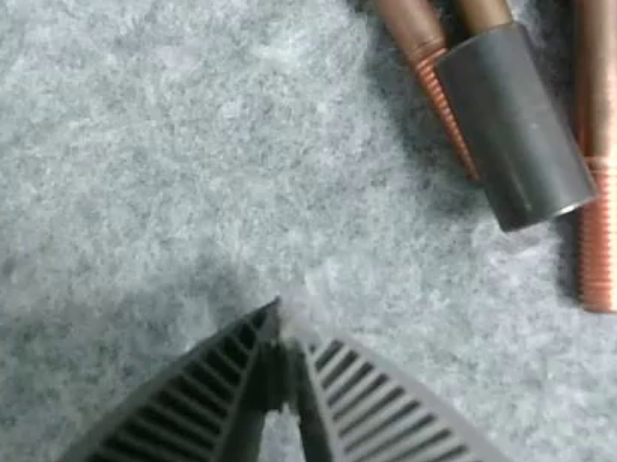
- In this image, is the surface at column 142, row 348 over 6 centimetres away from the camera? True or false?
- true
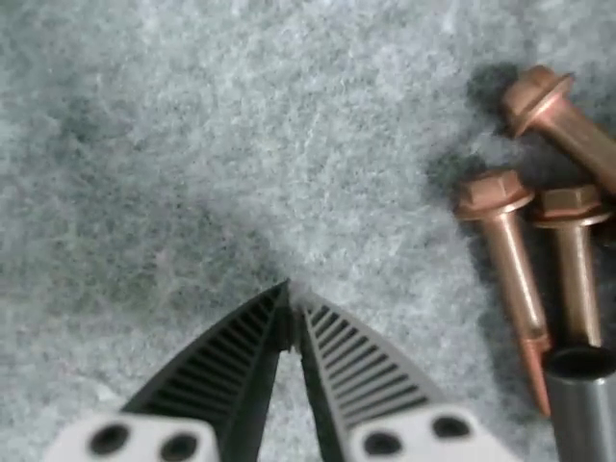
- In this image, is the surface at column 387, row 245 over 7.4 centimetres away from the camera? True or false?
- true
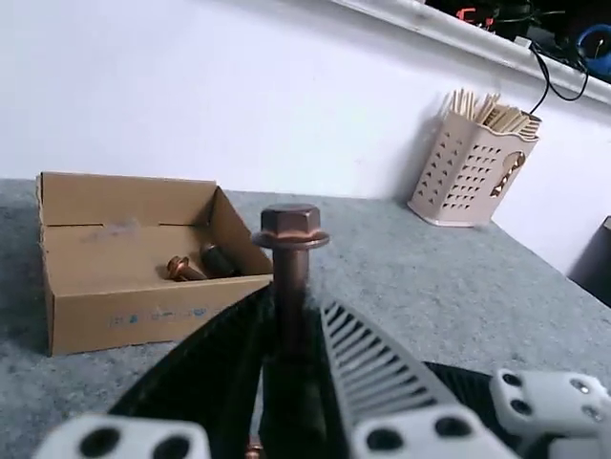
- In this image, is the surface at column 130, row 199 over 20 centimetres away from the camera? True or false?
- true
